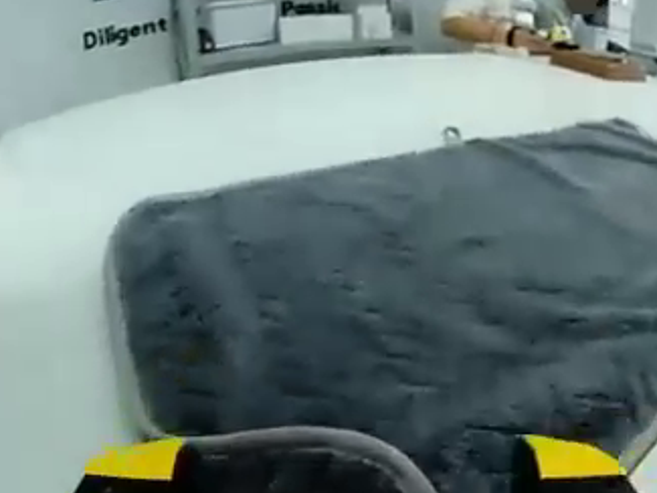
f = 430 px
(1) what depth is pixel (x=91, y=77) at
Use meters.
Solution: Roughly 2.178 meters
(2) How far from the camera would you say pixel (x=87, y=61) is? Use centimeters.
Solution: Roughly 212.4 centimeters
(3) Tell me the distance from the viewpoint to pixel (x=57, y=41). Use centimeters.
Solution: Roughly 195.7 centimeters
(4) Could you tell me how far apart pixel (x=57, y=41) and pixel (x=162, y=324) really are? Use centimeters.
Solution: Roughly 264.1 centimeters
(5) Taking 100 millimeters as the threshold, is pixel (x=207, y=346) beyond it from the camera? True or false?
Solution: True
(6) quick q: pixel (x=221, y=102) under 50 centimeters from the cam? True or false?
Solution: False
